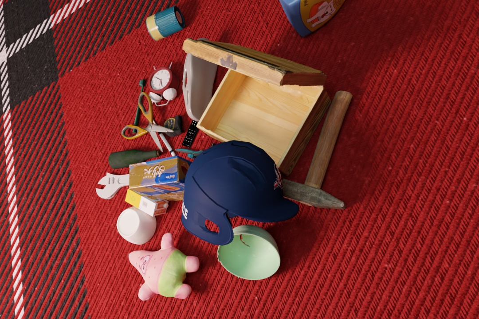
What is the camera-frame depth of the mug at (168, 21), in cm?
135.8
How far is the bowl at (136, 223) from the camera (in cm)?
120.8
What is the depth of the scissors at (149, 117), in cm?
128.0
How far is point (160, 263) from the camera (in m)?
1.07
